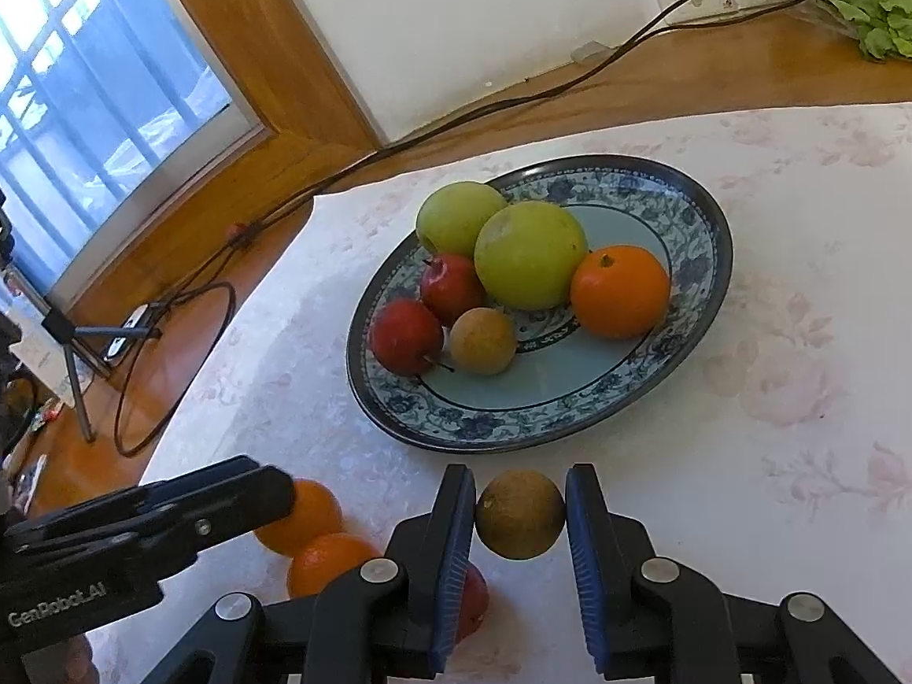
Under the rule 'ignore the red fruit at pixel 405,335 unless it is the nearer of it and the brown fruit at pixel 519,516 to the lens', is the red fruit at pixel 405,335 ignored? yes
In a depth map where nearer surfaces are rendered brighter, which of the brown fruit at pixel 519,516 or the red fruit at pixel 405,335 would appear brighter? the brown fruit
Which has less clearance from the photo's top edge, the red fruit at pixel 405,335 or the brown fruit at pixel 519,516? the red fruit
